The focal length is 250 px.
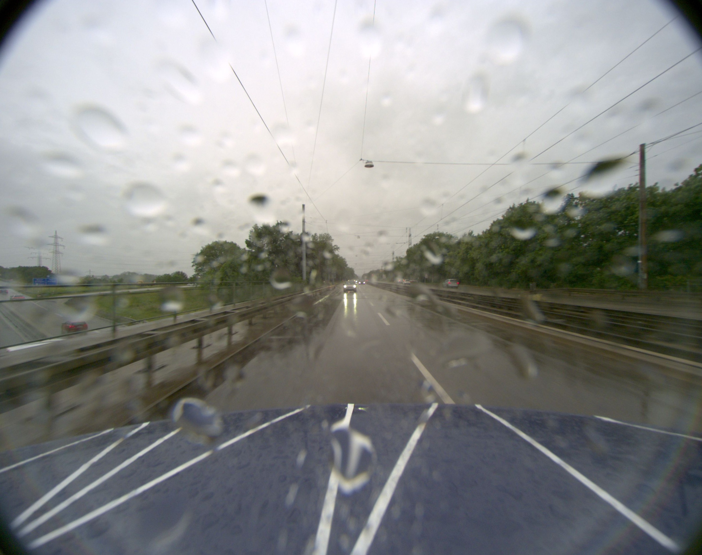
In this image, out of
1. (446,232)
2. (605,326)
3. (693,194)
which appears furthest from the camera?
(446,232)

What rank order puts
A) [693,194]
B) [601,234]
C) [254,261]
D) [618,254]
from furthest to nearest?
[254,261] → [601,234] → [618,254] → [693,194]

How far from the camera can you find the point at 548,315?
29.6 feet

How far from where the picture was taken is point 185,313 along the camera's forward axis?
983 cm

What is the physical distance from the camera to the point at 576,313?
953cm

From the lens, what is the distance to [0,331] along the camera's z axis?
15.5ft

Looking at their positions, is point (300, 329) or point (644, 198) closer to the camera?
point (300, 329)

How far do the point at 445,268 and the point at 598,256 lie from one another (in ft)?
138

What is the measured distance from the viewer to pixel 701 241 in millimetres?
17415

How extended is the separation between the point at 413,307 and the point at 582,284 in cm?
2341

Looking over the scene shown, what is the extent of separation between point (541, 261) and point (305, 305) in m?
28.2

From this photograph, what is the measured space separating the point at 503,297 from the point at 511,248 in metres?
23.1

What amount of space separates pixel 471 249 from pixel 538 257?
80.3ft

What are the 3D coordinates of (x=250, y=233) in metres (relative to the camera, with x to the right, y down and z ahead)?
(-15.16, -7.00, 36.77)

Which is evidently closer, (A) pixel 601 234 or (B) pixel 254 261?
(A) pixel 601 234

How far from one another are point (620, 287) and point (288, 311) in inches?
1083

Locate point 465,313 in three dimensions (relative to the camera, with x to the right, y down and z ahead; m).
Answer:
(4.61, 1.35, 10.08)

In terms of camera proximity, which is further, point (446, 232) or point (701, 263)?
point (446, 232)

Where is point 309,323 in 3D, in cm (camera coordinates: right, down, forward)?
(-162, 164, 943)

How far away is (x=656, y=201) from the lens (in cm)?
2245

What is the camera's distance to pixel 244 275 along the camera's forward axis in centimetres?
3154

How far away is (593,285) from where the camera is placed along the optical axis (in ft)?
77.7

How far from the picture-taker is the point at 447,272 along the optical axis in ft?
203
